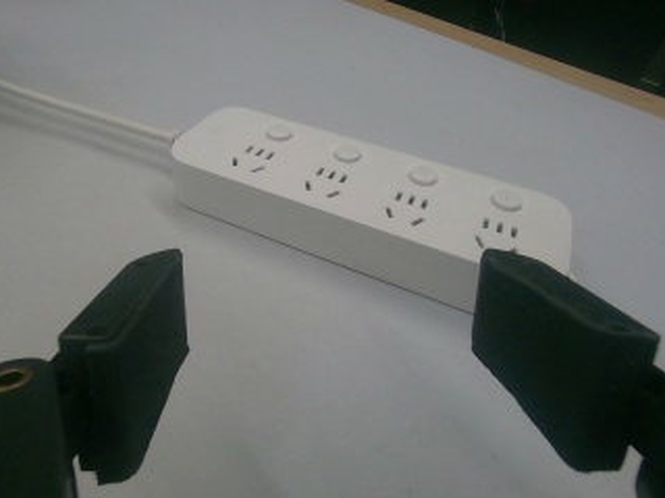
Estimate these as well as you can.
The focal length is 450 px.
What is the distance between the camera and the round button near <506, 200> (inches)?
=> 9 in.
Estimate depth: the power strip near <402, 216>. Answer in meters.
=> 0.21 m.
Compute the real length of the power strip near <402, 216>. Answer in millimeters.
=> 189 mm.
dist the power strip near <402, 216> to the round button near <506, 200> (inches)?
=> 2 in.
